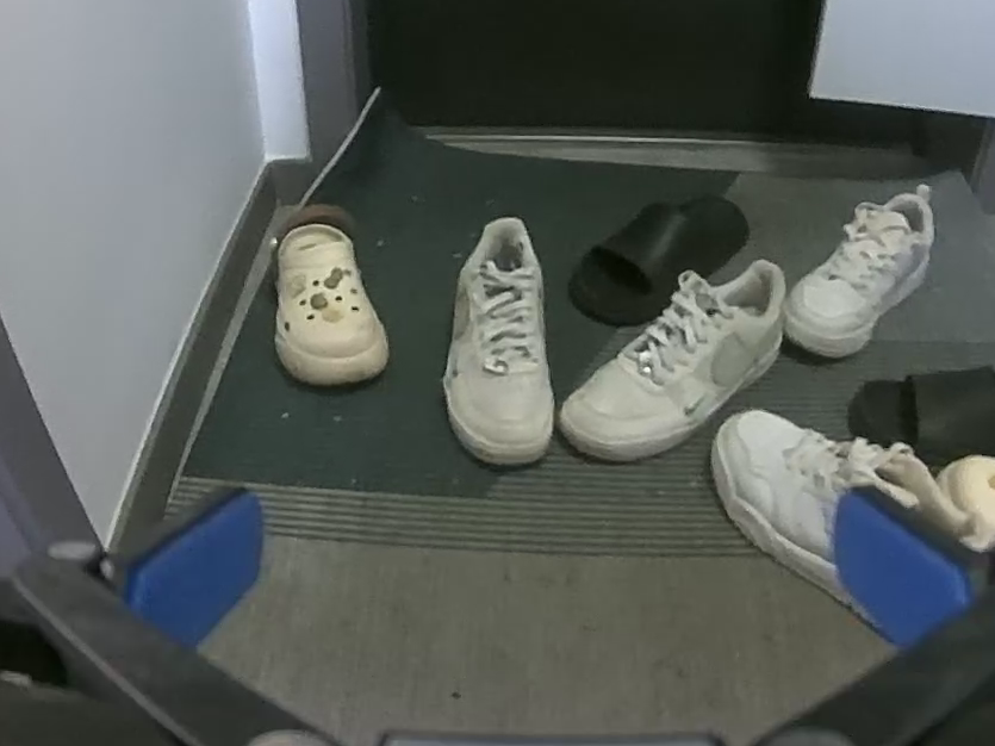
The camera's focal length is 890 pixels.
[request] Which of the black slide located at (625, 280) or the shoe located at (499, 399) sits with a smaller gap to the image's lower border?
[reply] The shoe.
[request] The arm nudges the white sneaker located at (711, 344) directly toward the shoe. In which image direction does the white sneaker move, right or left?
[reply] Left.
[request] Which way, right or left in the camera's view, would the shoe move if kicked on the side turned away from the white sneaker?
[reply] Right.
